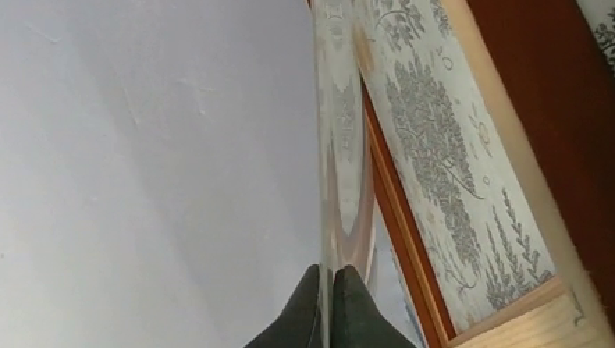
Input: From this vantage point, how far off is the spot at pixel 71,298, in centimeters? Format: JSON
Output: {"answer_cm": 67.7}
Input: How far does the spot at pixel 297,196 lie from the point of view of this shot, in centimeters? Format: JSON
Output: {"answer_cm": 65.9}
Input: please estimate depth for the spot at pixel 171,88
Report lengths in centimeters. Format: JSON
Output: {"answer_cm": 60.5}
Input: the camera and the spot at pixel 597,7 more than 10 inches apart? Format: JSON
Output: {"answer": false}
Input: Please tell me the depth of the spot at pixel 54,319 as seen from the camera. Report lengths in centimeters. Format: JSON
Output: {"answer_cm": 68.4}
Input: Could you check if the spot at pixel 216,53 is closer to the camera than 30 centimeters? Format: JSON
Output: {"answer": false}
